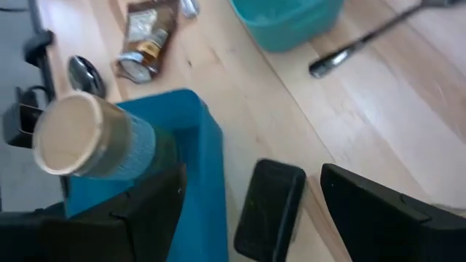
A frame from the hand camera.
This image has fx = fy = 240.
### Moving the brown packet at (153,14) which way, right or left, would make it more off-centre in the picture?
left

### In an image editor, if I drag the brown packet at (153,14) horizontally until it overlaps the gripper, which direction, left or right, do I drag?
right

